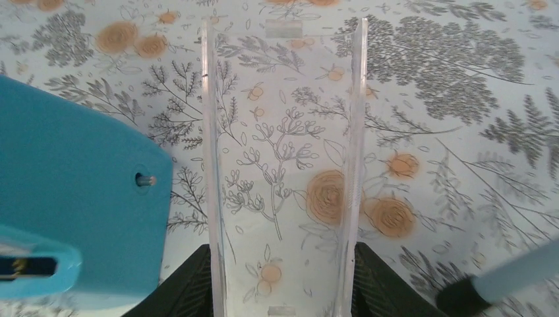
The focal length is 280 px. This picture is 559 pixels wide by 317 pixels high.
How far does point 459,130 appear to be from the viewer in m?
0.21

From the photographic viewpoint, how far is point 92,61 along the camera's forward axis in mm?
266

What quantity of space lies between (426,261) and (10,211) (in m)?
0.21

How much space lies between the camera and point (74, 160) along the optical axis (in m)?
0.13

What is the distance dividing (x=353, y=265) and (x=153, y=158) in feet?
0.50

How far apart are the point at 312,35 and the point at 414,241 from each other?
191 millimetres

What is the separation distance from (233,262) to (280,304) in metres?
0.04

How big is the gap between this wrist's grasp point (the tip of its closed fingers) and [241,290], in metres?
0.10

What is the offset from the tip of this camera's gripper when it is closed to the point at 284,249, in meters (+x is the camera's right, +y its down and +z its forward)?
(0.001, 0.024, 0.091)

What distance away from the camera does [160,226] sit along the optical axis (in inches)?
7.47

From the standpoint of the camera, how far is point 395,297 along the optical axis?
0.06 metres

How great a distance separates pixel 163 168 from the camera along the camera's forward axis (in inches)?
7.90

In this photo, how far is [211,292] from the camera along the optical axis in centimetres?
8.5

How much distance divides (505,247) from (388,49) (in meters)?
0.17

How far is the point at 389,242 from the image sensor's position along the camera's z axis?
0.601ft

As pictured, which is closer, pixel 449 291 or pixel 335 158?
pixel 449 291

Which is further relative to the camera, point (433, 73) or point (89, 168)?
point (433, 73)

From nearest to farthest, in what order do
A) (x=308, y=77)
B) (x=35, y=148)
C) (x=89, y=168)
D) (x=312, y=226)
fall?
(x=35, y=148), (x=89, y=168), (x=312, y=226), (x=308, y=77)

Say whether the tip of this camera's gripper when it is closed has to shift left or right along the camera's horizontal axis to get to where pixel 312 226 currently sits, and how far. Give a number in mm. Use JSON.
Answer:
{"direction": "right", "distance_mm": 20}

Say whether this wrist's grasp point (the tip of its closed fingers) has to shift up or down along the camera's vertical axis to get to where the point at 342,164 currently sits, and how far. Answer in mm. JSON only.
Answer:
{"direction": "up", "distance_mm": 32}

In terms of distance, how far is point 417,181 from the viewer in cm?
19.7

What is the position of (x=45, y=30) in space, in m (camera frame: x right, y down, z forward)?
(-0.242, -0.134, 0.288)

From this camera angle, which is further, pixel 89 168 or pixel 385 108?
pixel 385 108

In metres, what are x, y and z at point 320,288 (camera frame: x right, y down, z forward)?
(0.025, 0.080, 0.176)

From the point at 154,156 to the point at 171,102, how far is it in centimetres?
6.9

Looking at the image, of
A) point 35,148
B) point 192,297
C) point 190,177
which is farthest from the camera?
point 190,177

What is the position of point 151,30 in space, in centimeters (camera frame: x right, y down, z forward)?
(-12.7, -12.8, 27.6)
